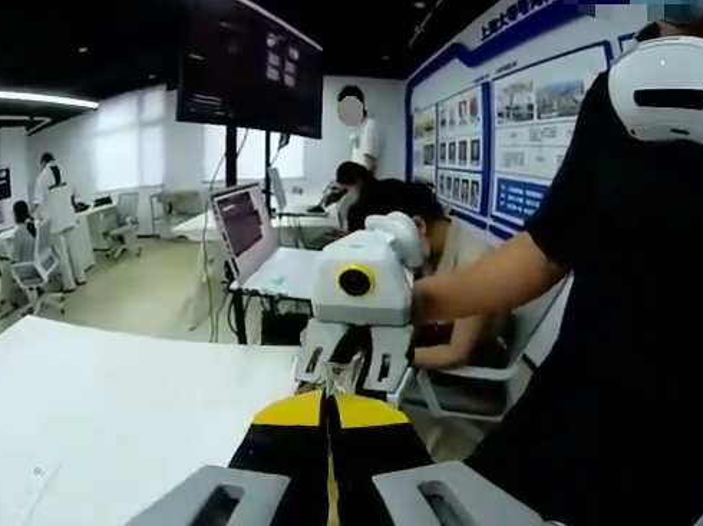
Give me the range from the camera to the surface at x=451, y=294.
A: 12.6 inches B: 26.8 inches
A
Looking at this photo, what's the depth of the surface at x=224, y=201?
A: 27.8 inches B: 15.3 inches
A
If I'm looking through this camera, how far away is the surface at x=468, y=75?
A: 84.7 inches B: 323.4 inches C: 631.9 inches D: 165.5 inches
A
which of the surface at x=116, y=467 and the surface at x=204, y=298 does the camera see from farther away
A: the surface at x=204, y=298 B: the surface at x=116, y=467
A
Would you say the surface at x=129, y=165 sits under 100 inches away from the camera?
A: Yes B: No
B
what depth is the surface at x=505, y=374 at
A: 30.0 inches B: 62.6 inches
A
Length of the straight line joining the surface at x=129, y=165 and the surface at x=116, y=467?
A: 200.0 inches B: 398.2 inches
A
